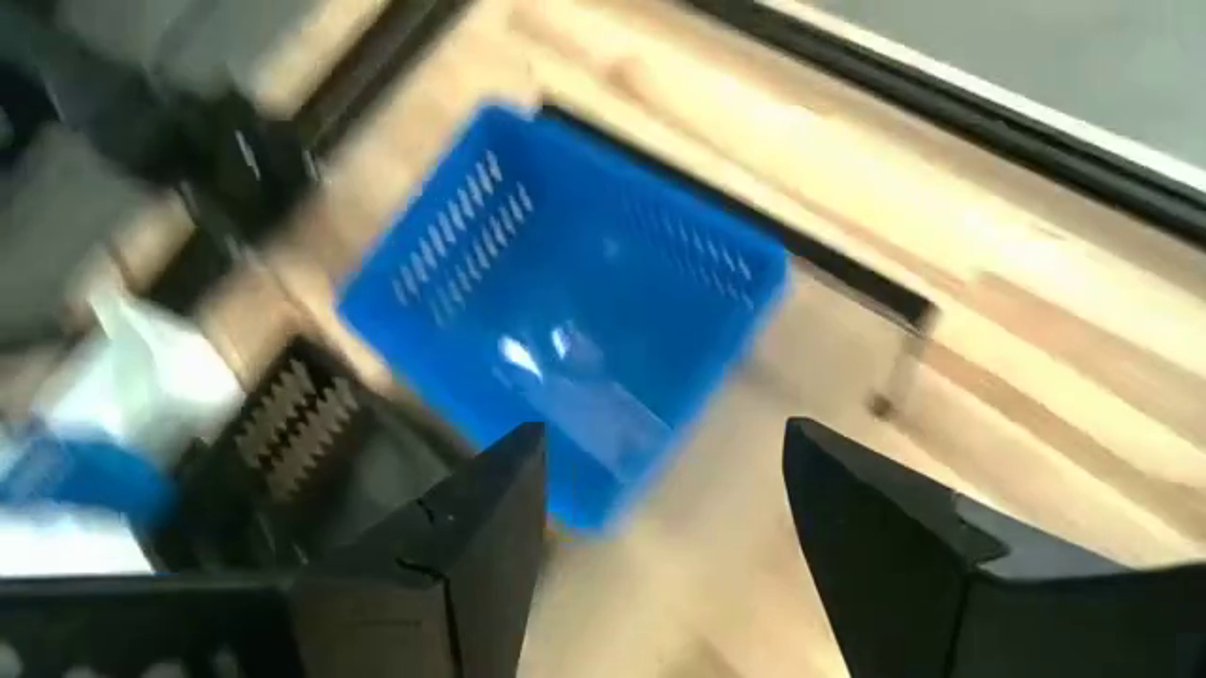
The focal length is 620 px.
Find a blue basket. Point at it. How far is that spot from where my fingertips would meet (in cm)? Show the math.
Where the fingertips would meet: pixel (673, 444), depth ≈ 10.9 cm
Blue basket: pixel (562, 290), depth ≈ 28.9 cm
Ahead = object depth - fingertip depth = 28.9 - 10.9 = 18.0 cm
Right of the fingertips ≈ -3.5 cm
Down from the fingertips ≈ -4.1 cm
Total distance = √(ahead² + right² + down²) = √(18.0² + (-3.5)² + (-4.1)²) = 18.8 cm
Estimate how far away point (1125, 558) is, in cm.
31.8
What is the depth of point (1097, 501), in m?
0.329
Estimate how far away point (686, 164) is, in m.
0.473
